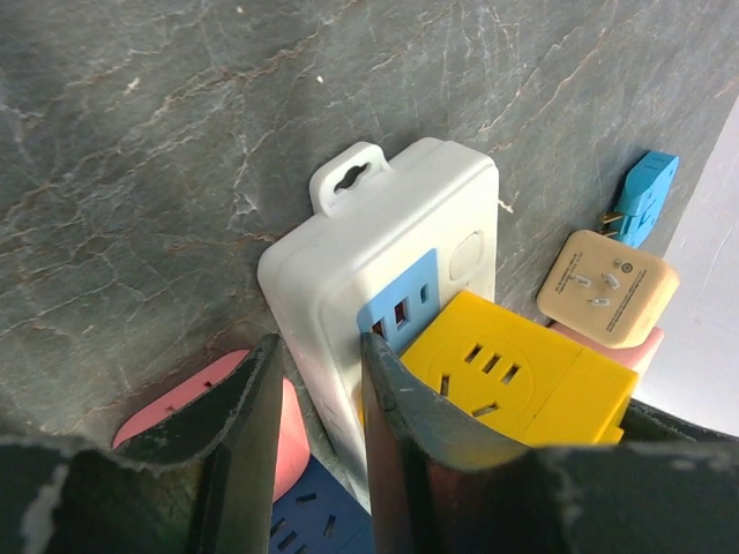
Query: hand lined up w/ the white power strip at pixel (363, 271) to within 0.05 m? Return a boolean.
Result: True
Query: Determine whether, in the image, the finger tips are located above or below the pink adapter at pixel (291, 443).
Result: Above
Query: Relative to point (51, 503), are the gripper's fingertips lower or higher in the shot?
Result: Higher
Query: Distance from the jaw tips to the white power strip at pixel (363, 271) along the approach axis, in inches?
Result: 0.2 in
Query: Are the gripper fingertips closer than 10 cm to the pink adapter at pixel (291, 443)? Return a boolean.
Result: True
